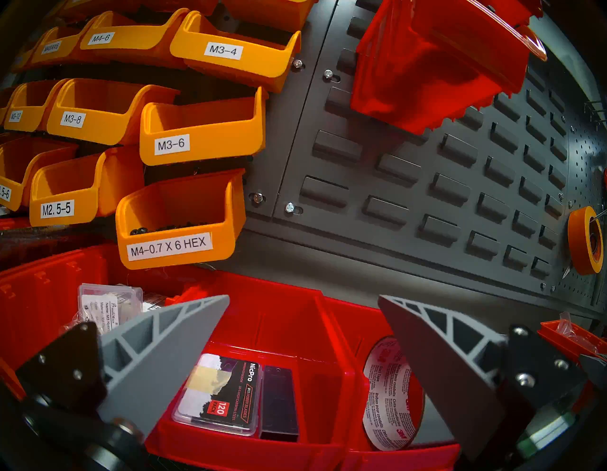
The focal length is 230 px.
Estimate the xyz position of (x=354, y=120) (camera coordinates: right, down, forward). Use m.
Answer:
(0.056, -0.126, 0.241)

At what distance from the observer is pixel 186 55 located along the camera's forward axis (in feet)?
0.469

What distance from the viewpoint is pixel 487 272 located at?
0.929ft

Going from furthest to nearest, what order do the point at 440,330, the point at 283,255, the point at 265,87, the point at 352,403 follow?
the point at 283,255, the point at 265,87, the point at 352,403, the point at 440,330

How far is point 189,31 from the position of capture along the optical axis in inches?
5.56

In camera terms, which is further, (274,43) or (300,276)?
(300,276)

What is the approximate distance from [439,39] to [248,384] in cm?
25.0

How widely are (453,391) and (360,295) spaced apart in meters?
0.306

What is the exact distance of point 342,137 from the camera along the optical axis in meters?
0.242

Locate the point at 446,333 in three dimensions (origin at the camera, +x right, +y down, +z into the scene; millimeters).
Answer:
(48, 32, 71)

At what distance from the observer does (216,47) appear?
145mm

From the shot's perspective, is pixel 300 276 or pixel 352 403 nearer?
pixel 352 403

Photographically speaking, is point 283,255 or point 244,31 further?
point 283,255

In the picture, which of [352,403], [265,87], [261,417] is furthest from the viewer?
[265,87]

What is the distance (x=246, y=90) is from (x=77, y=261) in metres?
0.225

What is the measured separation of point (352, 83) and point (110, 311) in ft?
1.004

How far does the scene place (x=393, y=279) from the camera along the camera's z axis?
36.1cm

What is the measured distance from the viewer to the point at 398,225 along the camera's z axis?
0.260 m

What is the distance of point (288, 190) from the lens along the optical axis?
0.792ft

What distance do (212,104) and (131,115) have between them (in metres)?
0.073

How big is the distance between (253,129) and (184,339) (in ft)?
0.430

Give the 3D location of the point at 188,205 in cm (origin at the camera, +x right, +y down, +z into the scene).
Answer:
(-10.8, -2.9, 21.0)

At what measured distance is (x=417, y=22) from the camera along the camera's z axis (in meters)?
0.097
